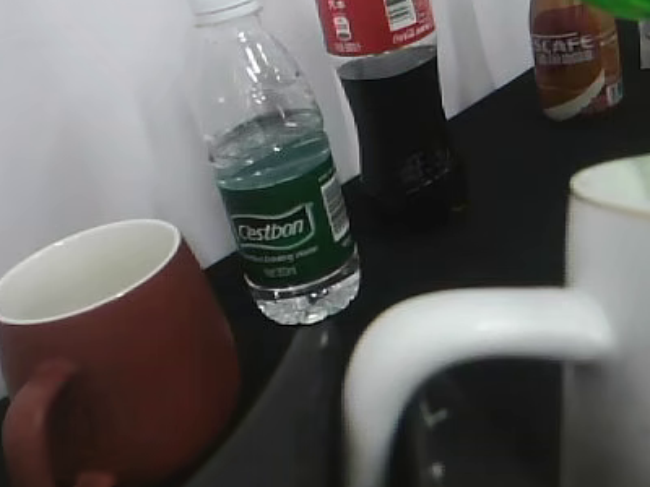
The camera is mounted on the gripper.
Say the depth of the point at [327, 448]. Answer: 8.7 centimetres
Could you tell me how far apart the point at [158, 72] and the brown bottle located at [572, 46] really are? Answer: 24.7 centimetres
Say the depth of the point at [572, 86]. Answer: 48.7 centimetres
